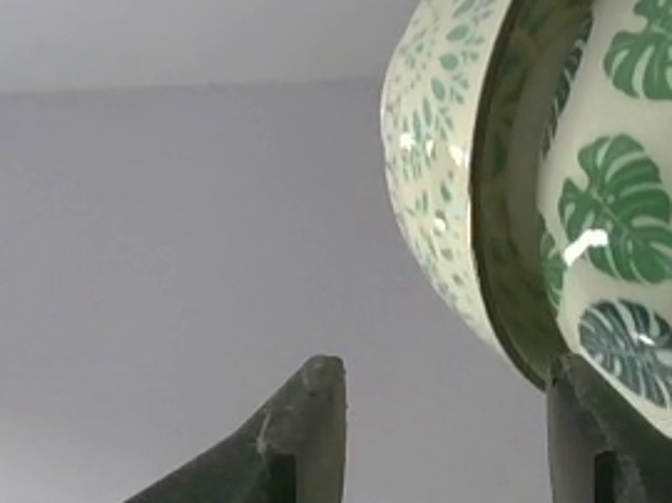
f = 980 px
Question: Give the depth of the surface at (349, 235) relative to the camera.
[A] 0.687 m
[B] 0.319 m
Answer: [A]

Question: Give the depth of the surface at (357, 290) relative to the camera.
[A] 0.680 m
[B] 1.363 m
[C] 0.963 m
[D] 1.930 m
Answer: [A]

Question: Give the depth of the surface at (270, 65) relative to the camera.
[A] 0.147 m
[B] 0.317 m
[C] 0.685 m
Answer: [C]

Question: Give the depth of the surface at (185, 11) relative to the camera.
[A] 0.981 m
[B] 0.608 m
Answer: [B]

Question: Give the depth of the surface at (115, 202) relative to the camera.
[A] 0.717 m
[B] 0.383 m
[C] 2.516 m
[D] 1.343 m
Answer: [A]

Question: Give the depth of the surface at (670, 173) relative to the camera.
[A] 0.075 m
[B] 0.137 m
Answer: [B]

